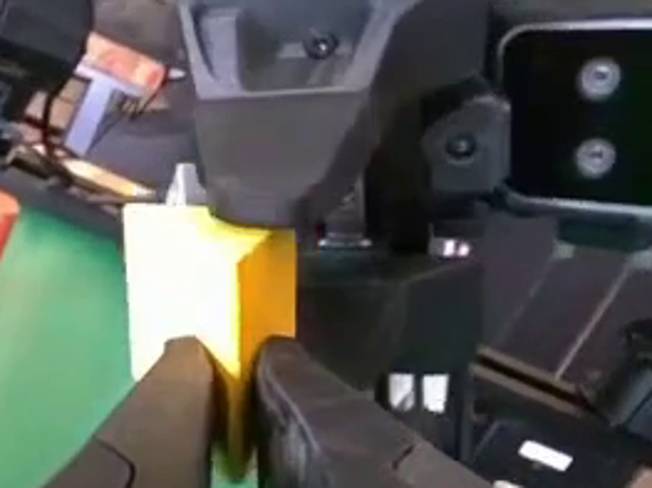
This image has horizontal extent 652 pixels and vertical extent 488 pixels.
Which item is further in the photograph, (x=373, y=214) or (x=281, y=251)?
(x=373, y=214)

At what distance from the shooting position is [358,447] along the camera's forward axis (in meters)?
0.07

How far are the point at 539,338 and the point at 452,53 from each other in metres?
2.82

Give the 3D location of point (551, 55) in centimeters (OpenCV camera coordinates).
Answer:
(4.7, -4.0, 18.4)

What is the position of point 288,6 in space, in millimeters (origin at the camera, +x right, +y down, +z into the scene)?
(-7, -44, 150)

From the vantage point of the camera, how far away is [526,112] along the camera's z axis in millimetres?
190

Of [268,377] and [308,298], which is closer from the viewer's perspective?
[268,377]

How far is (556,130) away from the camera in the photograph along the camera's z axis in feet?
0.62

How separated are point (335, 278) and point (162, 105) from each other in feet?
5.23

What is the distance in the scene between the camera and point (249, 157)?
0.12 meters

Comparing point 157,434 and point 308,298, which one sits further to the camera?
point 308,298

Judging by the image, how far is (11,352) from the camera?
391 mm

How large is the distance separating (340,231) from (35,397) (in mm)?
241

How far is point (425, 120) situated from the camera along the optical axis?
185 millimetres

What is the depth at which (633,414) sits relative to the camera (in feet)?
2.48

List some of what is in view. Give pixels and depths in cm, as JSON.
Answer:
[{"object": "yellow block", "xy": [214, 293], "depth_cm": 10.2}]

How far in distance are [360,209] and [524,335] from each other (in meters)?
2.79

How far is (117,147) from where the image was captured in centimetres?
166.1
